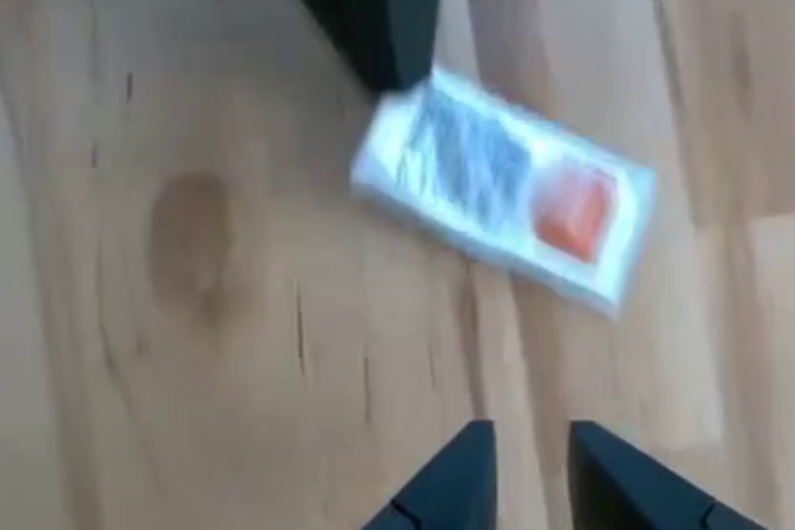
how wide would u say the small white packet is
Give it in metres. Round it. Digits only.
0.03
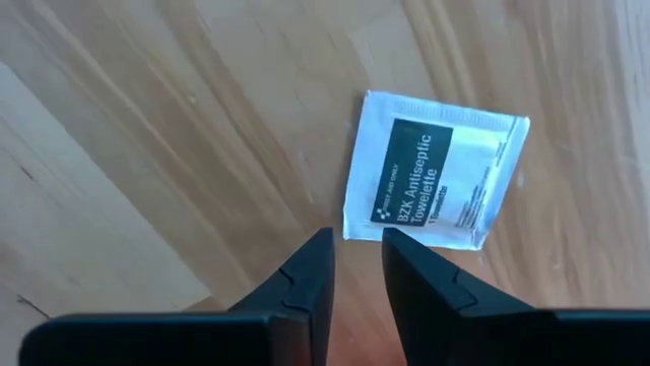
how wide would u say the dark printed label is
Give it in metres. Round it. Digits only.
0.02
